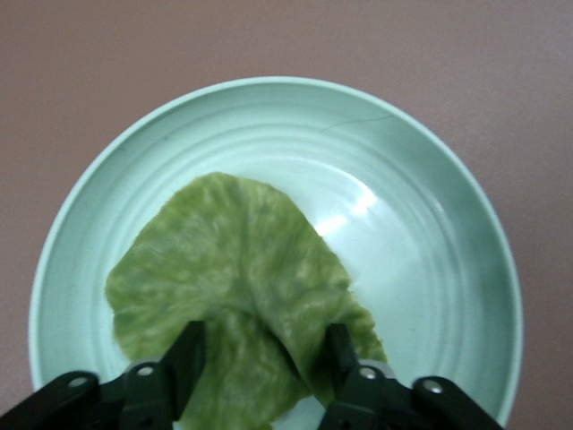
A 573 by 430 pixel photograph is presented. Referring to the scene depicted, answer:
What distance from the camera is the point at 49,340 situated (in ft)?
0.446

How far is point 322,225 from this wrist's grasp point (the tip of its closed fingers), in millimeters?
65

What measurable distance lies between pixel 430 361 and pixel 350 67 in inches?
6.25

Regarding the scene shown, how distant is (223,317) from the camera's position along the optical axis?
14.8 cm

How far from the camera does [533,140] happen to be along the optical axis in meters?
0.191

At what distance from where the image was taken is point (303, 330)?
0.141 metres

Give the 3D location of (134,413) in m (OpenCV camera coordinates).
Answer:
(-0.041, 0.051, 0.091)

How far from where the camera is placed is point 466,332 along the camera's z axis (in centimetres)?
15.2

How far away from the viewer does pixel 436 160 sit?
160mm

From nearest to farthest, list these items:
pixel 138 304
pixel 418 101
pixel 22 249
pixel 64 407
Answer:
pixel 64 407
pixel 138 304
pixel 22 249
pixel 418 101

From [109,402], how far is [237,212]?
0.277 ft

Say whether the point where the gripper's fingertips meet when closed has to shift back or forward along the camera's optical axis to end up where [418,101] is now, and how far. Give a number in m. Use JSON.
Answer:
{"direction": "forward", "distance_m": 0.030}

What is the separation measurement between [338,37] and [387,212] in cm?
11.0

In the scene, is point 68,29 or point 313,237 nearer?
point 313,237

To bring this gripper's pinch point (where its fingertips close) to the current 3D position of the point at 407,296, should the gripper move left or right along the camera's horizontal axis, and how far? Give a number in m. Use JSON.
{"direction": "right", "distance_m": 0.066}

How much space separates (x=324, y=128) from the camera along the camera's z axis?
0.173 m

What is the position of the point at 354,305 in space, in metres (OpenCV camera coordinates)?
(0.028, 0.037, 0.147)

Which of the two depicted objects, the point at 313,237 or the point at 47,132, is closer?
the point at 313,237

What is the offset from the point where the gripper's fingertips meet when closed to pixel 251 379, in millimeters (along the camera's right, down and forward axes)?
(-6, 4, -21)

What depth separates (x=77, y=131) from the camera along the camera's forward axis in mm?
184

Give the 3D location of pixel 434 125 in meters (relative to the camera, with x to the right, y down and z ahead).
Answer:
(0.080, -0.051, 0.191)

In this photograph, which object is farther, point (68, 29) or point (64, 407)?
point (68, 29)

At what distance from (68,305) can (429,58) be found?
224 mm

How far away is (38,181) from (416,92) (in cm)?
20.9

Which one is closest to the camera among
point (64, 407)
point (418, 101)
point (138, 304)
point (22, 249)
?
point (64, 407)

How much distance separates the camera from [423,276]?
163 millimetres

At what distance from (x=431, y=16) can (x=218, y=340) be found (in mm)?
217
